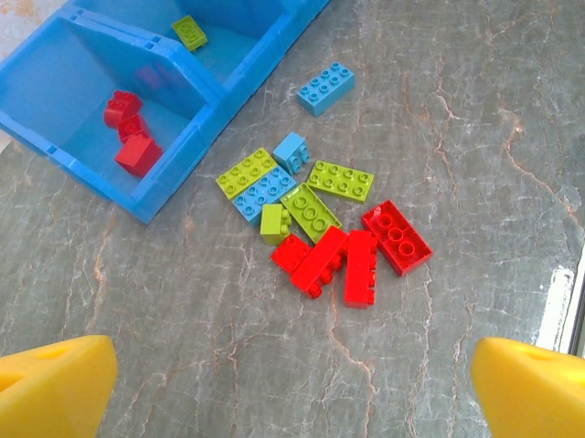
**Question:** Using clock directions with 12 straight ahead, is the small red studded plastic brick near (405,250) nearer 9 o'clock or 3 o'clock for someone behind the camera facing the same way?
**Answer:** 3 o'clock

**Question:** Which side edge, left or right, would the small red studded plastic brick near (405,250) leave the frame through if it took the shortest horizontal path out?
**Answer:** right

